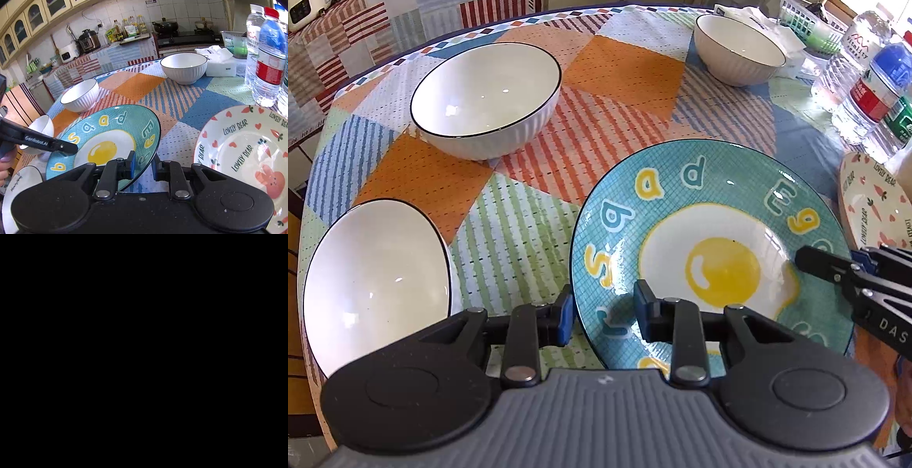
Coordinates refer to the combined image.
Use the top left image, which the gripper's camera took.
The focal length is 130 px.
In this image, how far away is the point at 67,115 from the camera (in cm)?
37.4

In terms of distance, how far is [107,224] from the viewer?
0.039m

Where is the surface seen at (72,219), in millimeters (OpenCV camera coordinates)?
(-27, 36, 37)

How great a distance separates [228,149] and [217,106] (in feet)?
0.353

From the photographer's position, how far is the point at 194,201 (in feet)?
0.169

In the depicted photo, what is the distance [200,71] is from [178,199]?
285 mm

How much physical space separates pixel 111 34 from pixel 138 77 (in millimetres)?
1274

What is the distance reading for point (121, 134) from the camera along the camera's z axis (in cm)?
23.6

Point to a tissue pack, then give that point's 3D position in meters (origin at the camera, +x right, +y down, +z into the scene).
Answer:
[219, 61], at (0.202, -0.166, 0.280)

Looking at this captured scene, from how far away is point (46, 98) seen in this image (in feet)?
4.631

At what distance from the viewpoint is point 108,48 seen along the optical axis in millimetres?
1081

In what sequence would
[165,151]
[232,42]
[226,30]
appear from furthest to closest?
1. [226,30]
2. [232,42]
3. [165,151]

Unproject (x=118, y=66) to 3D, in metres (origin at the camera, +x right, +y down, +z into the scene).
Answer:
(-0.230, -0.556, 1.180)

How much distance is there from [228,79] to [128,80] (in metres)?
0.303

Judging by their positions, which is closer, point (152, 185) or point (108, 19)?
point (152, 185)

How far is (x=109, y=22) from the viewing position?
3.888 feet

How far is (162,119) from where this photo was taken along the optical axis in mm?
252

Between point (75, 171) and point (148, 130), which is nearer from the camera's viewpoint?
point (75, 171)
